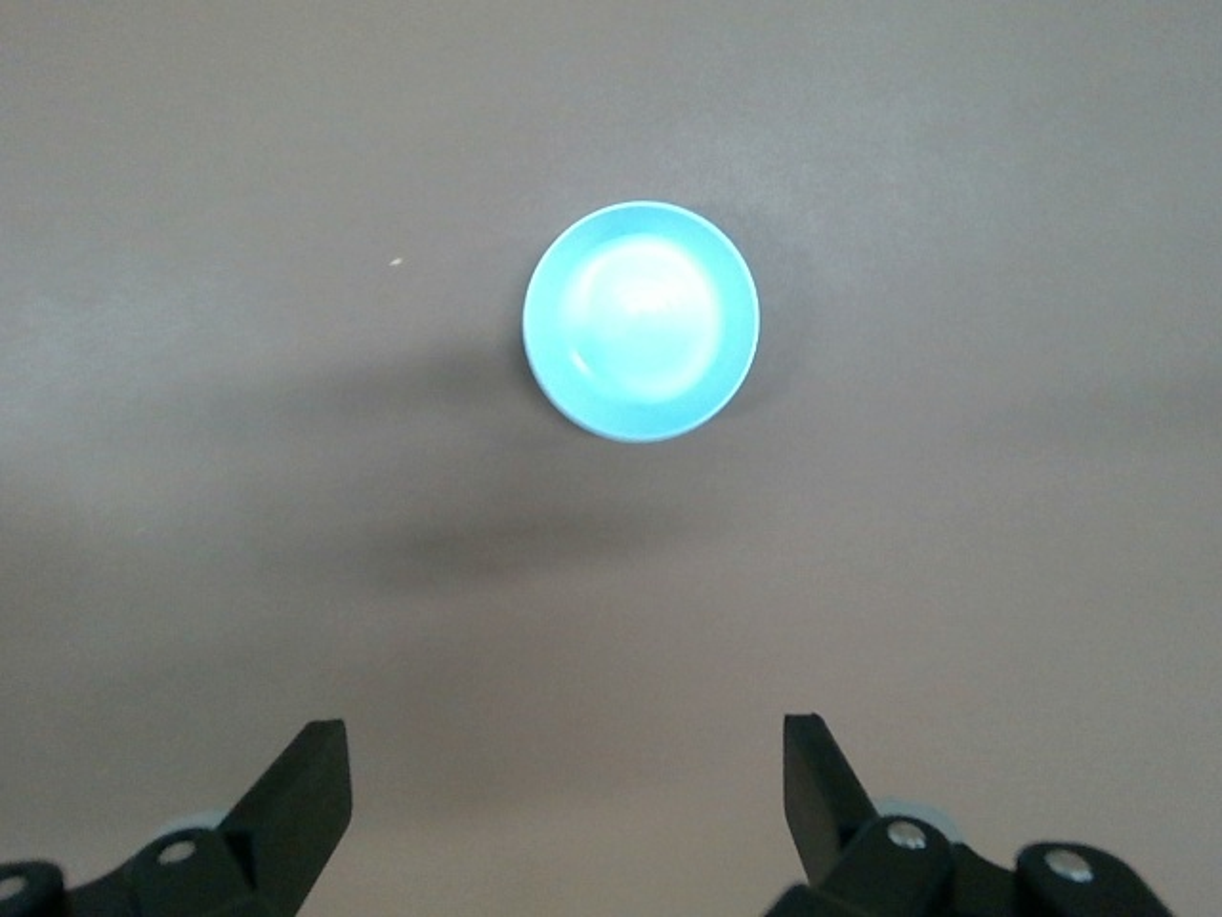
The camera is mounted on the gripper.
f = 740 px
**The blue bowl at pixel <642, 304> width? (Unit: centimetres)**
~12.5 cm

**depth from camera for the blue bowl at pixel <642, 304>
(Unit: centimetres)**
~41.9 cm

